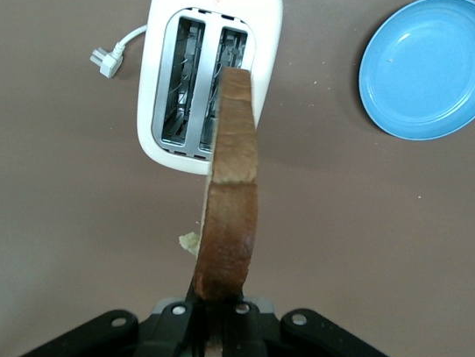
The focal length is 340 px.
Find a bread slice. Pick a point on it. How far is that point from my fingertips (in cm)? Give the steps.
Where the fingertips would meet: pixel (218, 282), depth ~ 16.4 cm
Bread slice: pixel (230, 195), depth ~ 13.0 cm
Forward = object depth - fingertip depth = 13.0 - 16.4 = -3.4 cm
Right of the fingertips ~ 0.7 cm
Down from the fingertips ~ -4.6 cm
Straight-line distance = sqrt(forward**2 + right**2 + down**2) = sqrt((-3.4)**2 + 0.7**2 + (-4.6)**2) = 5.8 cm
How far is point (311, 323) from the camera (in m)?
0.107
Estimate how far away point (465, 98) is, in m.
0.492
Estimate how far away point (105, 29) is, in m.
0.472
